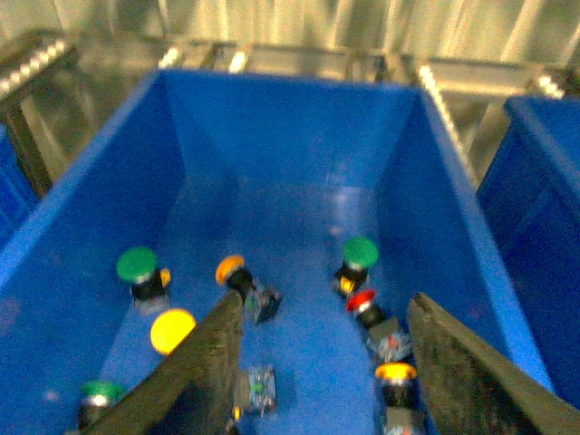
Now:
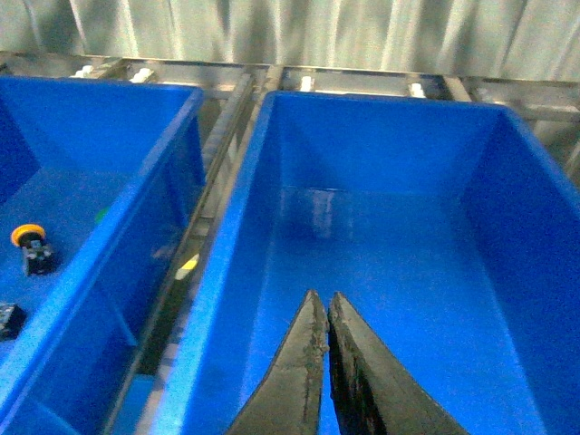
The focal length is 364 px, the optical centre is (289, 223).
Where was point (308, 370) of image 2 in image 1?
on the gripper
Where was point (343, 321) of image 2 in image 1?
on the gripper
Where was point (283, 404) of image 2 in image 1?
on the gripper
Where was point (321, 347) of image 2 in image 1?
on the gripper
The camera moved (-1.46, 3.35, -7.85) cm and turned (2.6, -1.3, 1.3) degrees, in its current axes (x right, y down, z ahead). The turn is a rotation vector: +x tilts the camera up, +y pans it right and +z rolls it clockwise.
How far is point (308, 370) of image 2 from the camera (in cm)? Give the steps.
Same point in image 1: it moves with the camera, so can't triangulate
Estimated depth ≈ 7.0 cm
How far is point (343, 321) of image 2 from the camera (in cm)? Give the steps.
Same point in image 1: it moves with the camera, so can't triangulate
Estimated depth ≈ 8.4 cm
